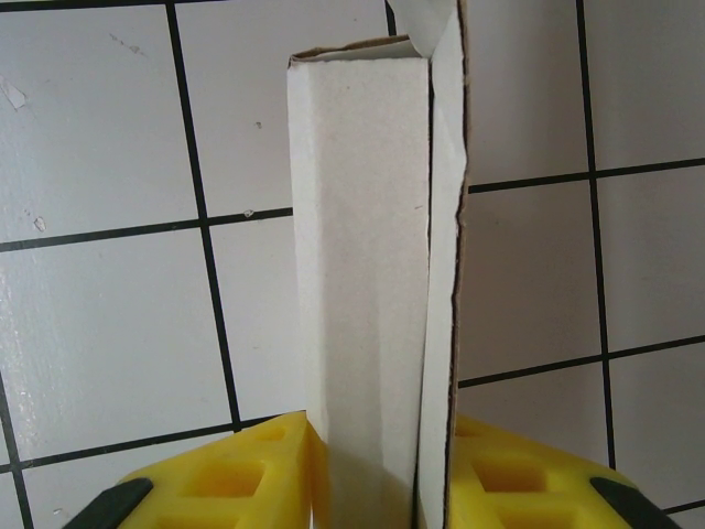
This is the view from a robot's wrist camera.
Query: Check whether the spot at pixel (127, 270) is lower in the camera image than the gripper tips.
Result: No
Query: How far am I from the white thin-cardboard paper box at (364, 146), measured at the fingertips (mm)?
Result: Approximately 61mm
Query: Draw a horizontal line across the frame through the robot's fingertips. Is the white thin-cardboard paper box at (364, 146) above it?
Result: Yes
